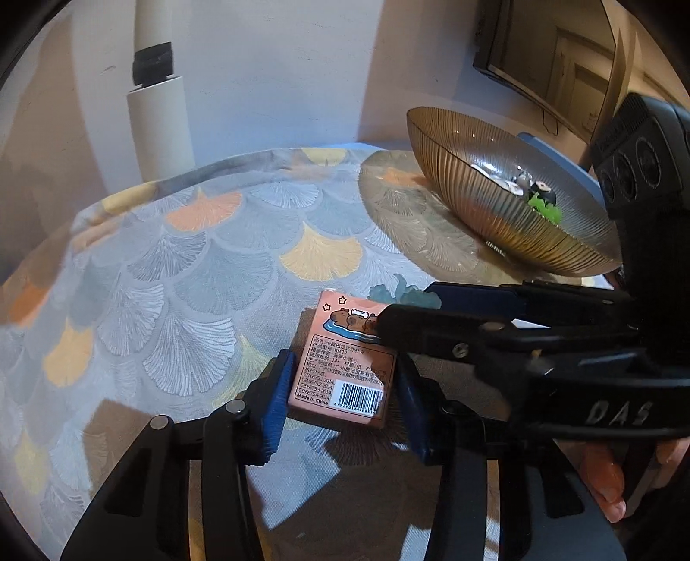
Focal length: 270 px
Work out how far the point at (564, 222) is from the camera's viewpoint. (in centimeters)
Somewhere near 25.1 centimeters.
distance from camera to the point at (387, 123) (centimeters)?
About 33.1 centimeters from the camera.
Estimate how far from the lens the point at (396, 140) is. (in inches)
The depth is 14.2 inches.
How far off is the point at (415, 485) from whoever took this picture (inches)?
It's about 3.6 inches away.
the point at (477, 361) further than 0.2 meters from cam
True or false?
False.
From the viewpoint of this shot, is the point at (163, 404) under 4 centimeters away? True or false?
False.
